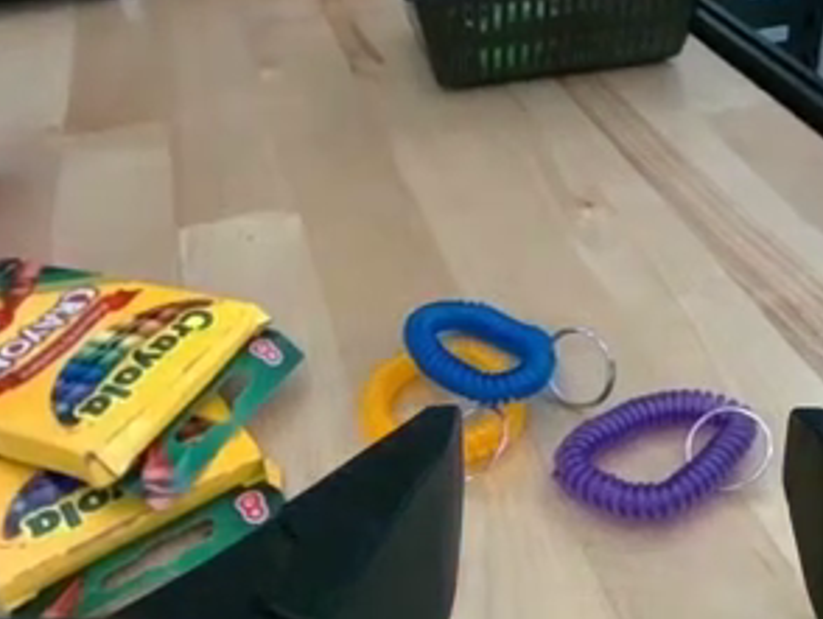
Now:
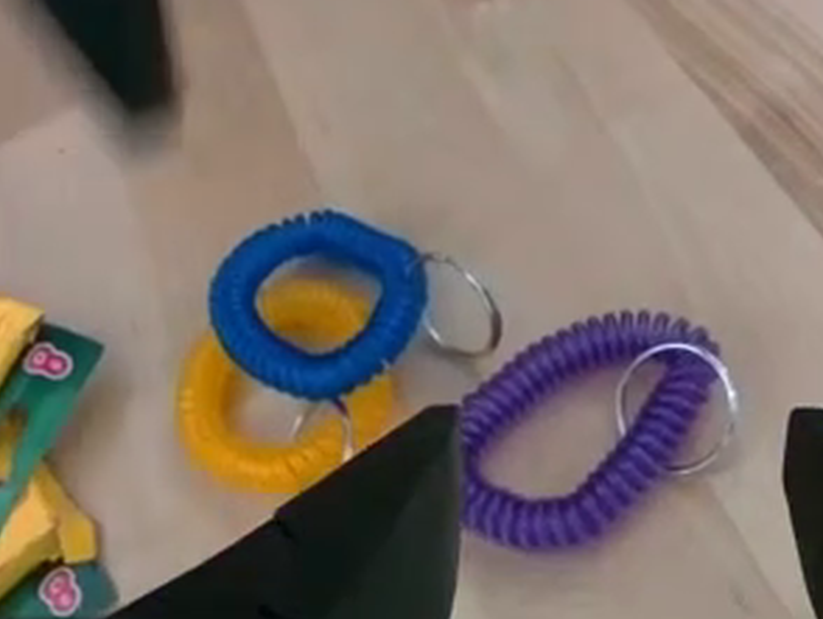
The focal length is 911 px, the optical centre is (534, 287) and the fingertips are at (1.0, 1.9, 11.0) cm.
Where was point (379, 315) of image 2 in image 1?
[527, 363]
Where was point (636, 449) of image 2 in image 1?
[700, 468]
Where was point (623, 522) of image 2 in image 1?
[687, 511]
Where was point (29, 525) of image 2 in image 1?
[242, 452]
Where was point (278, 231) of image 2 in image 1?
[447, 306]
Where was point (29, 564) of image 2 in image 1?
[232, 482]
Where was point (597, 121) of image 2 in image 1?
[668, 292]
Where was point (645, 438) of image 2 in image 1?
[706, 463]
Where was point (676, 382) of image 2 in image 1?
[731, 430]
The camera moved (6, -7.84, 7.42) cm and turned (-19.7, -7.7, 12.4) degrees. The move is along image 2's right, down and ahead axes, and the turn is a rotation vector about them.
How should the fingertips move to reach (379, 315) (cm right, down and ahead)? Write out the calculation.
In image 1: (527, 363)
Lens distortion: small
Without the rotation = (527, 363) rotated by (19.7, 7.7, -12.4) degrees = (634, 31)
Parallax in y = 31 - 315 = -284 px
Pixels from centre = 31 - 287 = -256 px
Depth = (focal length * move down - pixels from centre * move ahead) / parallax = (911 * (-7.84) - (-256) * 7.42) / (-284) = (-7142.24 - (-1899.52)) / (-284) = -5242.72 / (-284) = 18.5 cm
Right of the camera = (x - centre x) * depth / focal length = (379 - 534) * 18.5 / 911 = -3.1 cm
Down from the camera = (y - centre y) * depth / focal length = (315 - 287) * 18.5 / 911 = 0.6 cm
From the fingertips = (right, down, depth) - fingertips = (-3.1, 0.6, 18.5) - (1.0, 1.9, 11.0) = (-4.1, -1.3, 7.5) cm
Between the fingers? no
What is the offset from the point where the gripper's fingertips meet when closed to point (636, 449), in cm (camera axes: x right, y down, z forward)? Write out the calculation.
In image 1: (700, 468)
Lens distortion: small
Without the rotation = (700, 468) rotated by (19.7, 7.7, -12.4) degrees = (832, 99)
Parallax in y = 99 - 449 = -350 px
Pixels from centre = 99 - 287 = -188 px
Depth = (focal length * move down - pixels from centre * move ahead) / parallax = (911 * (-7.84) - (-188) * 7.42) / (-350) = (-7142.24 - (-1394.96)) / (-350) = -5747.28 / (-350) = 16.4 cm
Right of the camera = (x - centre x) * depth / focal length = (636 - 534) * 16.4 / 911 = 1.8 cm
Down from the camera = (y - centre y) * depth / focal length = (449 - 287) * 16.4 / 911 = 2.9 cm
From the fingertips = (right, down, depth) - fingertips = (1.8, 2.9, 16.4) - (1.0, 1.9, 11.0) = (0.8, 1.0, 5.4) cm
Between the fingers? no
